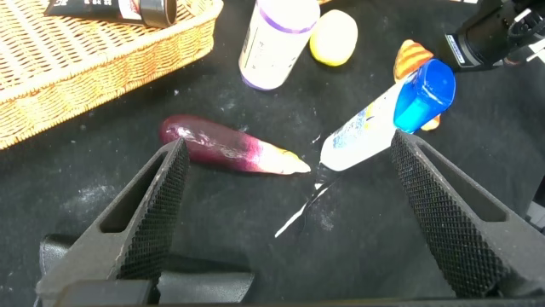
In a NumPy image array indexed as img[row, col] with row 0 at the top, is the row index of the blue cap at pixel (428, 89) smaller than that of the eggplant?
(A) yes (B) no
A
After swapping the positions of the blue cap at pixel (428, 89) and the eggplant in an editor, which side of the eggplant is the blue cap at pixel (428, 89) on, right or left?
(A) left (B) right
A
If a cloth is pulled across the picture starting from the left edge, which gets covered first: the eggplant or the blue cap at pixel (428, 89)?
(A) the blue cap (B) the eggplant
B
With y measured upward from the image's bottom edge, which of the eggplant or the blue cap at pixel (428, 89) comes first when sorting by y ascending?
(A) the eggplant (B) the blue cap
A
